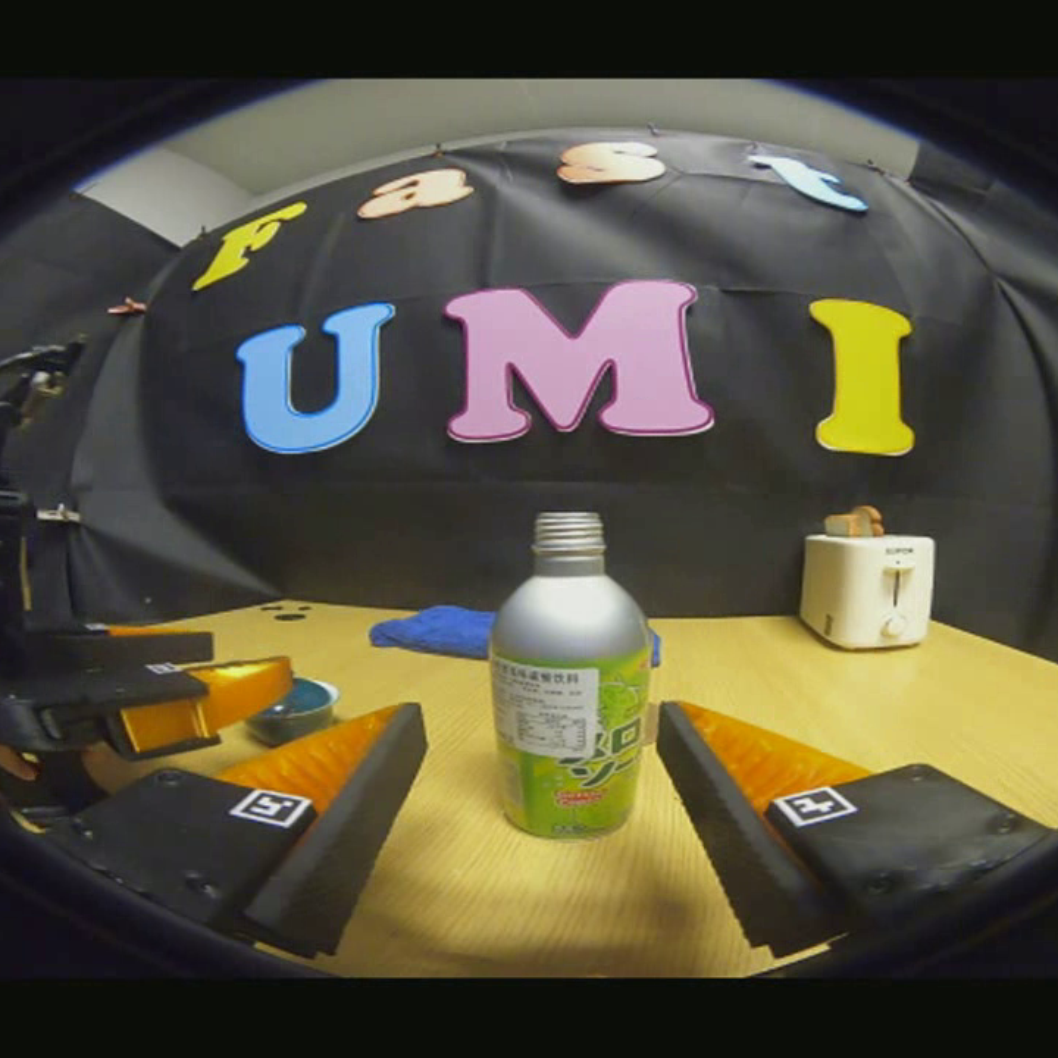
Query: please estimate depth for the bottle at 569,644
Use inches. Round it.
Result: ~6 in.
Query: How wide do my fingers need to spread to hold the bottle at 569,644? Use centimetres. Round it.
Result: ~6 cm.
